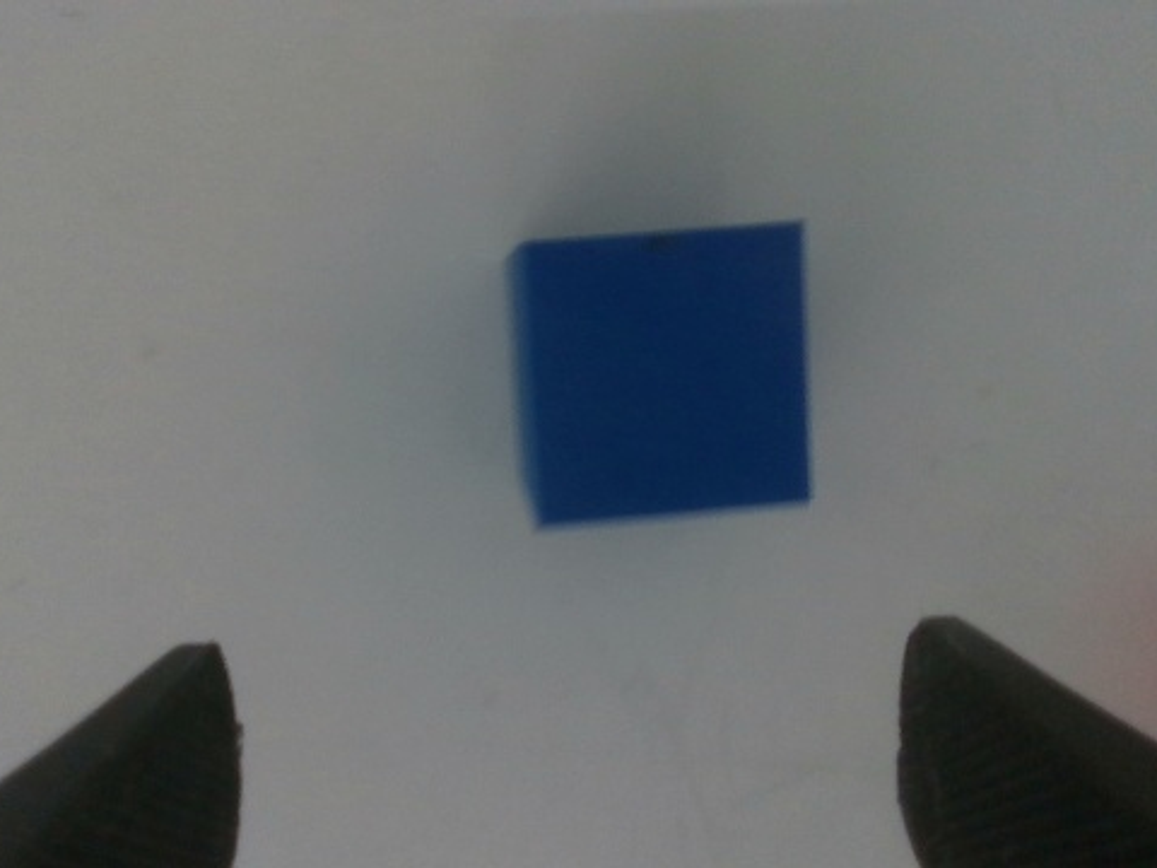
For the blue cube at (661, 370), the width is 5.1 cm.
